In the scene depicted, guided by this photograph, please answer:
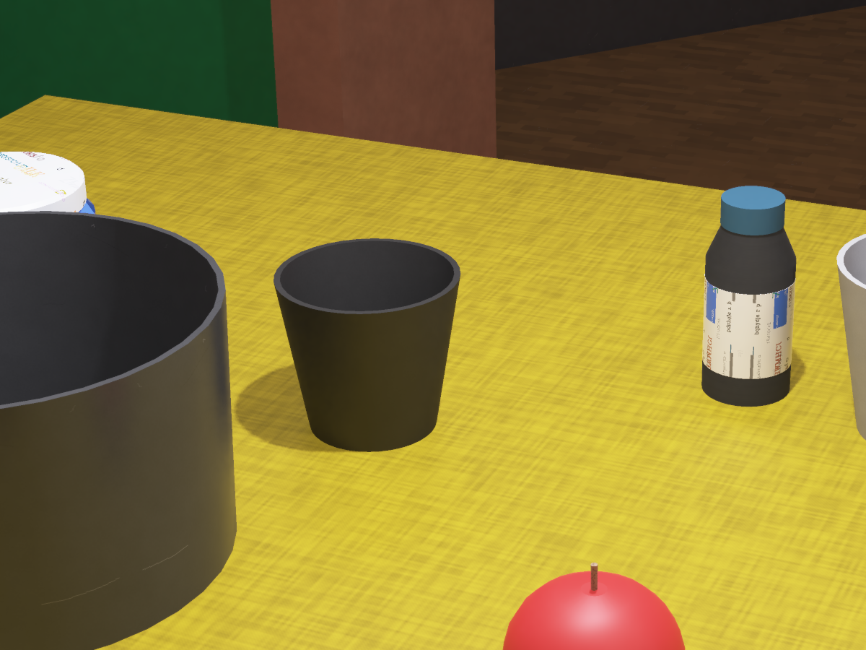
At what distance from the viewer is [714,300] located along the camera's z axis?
39.21 inches

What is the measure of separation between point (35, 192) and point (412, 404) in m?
0.205

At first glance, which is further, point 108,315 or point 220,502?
point 108,315

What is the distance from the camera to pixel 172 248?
92.5 centimetres

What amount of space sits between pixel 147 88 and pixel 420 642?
2.672m

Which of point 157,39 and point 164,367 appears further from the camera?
point 157,39

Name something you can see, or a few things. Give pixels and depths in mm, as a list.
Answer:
- cup [370, 353]: 946 mm

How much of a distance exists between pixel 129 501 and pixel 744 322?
0.324m

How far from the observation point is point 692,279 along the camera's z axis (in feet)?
3.761

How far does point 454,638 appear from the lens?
2.741ft

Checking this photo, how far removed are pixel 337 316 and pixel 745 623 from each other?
0.754 feet

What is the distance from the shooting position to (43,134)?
1.387 metres

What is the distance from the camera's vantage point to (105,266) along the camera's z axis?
954mm

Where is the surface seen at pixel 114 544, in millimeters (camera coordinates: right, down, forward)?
(-125, 86, 821)

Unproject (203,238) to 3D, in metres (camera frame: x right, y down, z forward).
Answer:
(-0.133, -0.050, 1.218)

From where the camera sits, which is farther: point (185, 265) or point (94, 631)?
point (185, 265)

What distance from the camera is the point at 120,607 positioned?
2.738ft

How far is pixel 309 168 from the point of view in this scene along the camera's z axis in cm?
131.7
